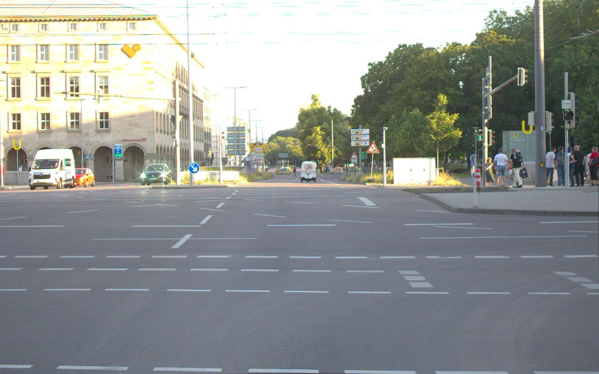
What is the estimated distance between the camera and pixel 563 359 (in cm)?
860

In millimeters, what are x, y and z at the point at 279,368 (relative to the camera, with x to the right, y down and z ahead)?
(-137, 1385, 8050)

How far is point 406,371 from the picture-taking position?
8042mm

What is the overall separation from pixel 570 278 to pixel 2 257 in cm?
843

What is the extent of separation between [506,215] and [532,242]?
6511mm

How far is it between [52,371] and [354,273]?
7.08 metres

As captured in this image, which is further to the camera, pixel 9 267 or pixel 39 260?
pixel 39 260

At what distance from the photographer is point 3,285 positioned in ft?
42.6

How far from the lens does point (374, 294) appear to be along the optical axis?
12.4 metres

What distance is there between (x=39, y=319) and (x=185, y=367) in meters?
2.79

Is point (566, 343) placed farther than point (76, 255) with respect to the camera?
No

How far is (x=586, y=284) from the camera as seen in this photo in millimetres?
13403

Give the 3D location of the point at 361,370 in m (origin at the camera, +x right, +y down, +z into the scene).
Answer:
(0.48, 1.39, 8.02)

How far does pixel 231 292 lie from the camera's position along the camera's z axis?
12.4 metres

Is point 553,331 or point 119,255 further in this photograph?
point 119,255

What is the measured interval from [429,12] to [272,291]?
2795cm

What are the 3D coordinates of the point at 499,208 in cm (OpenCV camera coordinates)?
(488, 61, 2575)

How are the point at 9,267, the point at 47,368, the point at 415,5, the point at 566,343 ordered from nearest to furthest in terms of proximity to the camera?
1. the point at 47,368
2. the point at 566,343
3. the point at 9,267
4. the point at 415,5

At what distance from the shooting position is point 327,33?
36.1 meters

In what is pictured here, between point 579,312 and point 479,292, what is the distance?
165 centimetres

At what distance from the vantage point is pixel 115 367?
318 inches

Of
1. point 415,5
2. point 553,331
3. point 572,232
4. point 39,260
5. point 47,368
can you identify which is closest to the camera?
point 47,368

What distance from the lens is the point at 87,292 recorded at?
12.3m
